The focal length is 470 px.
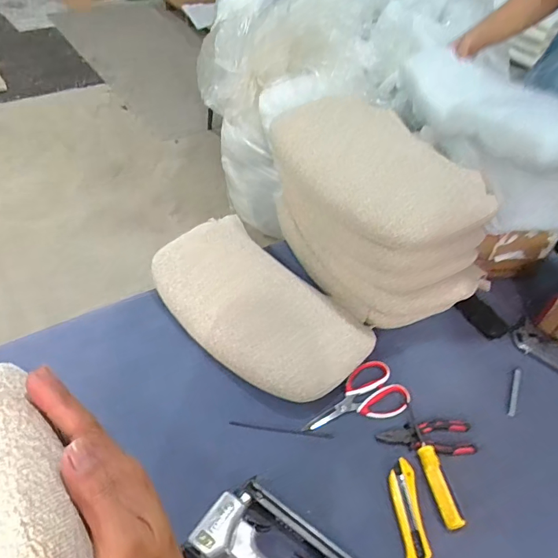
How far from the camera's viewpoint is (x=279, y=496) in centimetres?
67.6

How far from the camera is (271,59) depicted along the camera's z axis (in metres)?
1.565

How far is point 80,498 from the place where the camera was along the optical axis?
0.814ft

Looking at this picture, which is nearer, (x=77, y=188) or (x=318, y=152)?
(x=318, y=152)

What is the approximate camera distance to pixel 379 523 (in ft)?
2.139

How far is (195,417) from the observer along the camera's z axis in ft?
2.493

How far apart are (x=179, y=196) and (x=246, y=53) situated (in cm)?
92.3

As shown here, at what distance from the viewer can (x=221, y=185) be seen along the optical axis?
2464mm

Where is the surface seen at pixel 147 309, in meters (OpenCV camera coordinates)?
(-0.257, 0.061, 0.911)

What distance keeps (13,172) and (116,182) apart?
0.567m

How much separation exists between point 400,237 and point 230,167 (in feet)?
4.351

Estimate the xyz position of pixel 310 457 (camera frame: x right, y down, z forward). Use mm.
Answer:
(49, 276, 718)

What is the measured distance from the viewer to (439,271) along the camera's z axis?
2.574 feet

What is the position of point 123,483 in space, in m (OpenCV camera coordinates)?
(-0.092, 0.120, 0.273)

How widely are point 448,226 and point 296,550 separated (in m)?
0.502

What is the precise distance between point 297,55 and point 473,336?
1089 millimetres

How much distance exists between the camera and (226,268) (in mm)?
902

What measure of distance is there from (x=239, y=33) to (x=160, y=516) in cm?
171.4

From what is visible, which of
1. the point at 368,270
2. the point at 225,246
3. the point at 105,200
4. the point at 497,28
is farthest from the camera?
the point at 105,200

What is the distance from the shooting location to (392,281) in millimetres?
776

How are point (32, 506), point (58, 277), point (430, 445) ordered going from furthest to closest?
point (58, 277), point (430, 445), point (32, 506)
